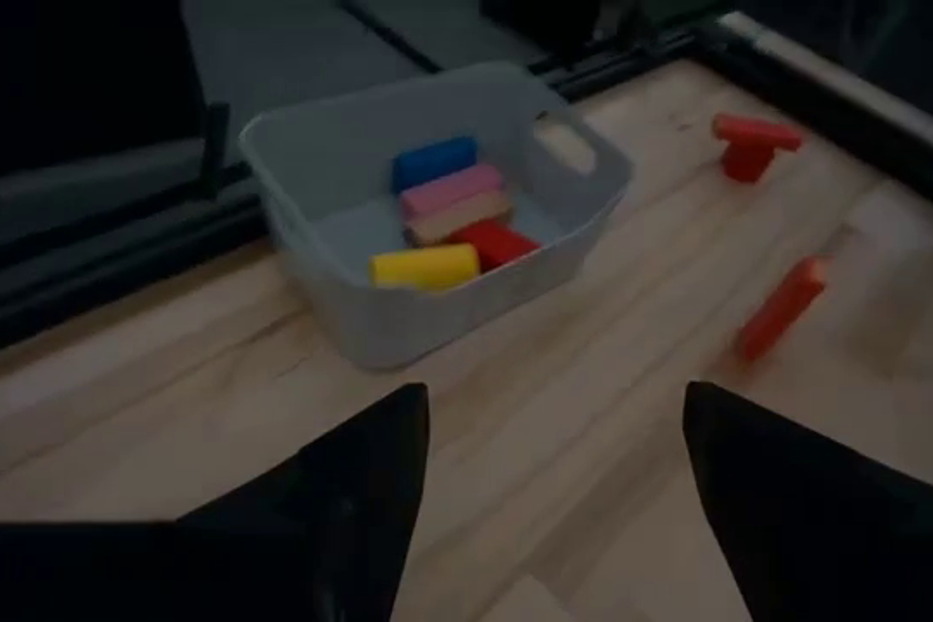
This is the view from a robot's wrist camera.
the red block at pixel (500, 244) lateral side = left
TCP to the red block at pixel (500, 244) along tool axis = 245 millimetres
